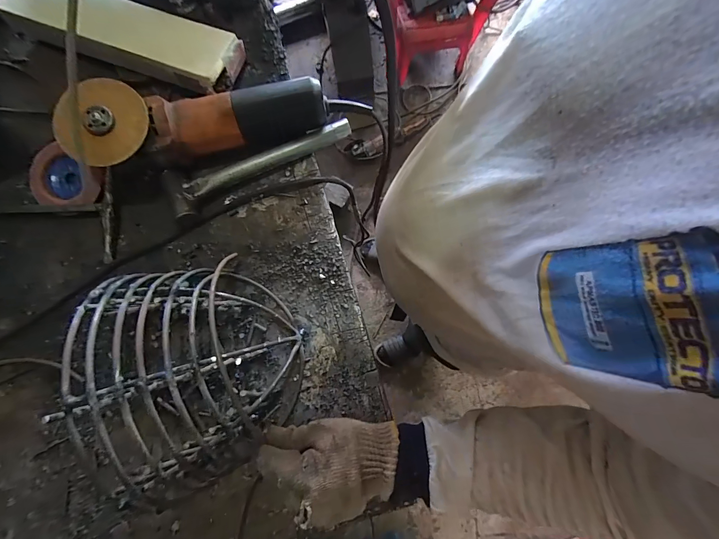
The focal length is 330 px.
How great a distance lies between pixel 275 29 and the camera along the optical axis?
452mm

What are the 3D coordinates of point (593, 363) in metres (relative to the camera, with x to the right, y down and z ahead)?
(0.130, 0.052, 0.185)

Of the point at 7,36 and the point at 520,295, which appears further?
the point at 7,36

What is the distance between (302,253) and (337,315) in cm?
8.9

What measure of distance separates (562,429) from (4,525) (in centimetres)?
57.8

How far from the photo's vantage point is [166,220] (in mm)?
425

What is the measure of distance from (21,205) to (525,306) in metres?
0.57

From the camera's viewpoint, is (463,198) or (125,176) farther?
(125,176)

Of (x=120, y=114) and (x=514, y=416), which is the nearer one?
(x=514, y=416)

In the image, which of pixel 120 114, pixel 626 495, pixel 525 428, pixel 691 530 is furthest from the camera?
pixel 120 114

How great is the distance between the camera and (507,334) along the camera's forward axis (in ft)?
0.78

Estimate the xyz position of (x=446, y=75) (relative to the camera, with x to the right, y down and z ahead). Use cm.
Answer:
(38.6, -86.2, 147.4)

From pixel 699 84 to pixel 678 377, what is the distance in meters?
0.12

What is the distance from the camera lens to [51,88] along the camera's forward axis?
17.28 inches

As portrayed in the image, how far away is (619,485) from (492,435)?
9.1cm

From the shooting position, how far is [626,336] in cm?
16.5

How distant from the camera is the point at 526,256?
223 mm

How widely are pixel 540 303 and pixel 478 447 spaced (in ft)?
0.53

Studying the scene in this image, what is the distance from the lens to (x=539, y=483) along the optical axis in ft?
0.90

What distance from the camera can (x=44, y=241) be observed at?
417 millimetres

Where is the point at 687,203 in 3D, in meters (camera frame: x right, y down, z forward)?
(0.136, -0.027, 0.138)

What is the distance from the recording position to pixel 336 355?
0.39 m

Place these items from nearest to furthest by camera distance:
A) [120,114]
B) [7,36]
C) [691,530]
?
[691,530], [120,114], [7,36]
